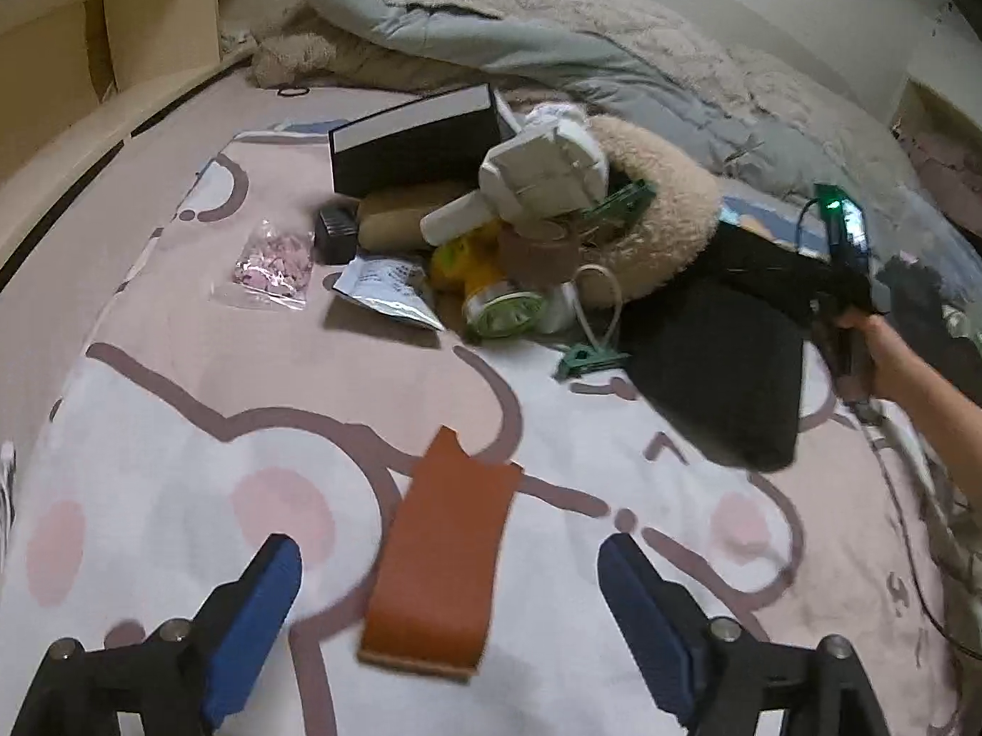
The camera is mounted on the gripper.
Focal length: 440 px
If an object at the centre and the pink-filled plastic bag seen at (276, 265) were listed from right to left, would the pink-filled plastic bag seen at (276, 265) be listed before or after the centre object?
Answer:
After.
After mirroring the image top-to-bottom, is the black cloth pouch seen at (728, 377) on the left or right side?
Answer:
Right.
